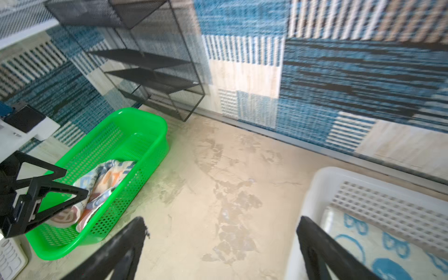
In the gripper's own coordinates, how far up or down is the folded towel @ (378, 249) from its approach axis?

Down by 19.2 centimeters

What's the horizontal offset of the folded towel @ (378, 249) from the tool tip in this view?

Right by 26.9 centimeters

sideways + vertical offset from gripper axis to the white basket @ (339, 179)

Right by 21.9 centimeters / down by 10.6 centimeters

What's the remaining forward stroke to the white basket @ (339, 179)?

16.1 centimeters

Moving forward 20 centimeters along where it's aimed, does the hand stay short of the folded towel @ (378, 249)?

No

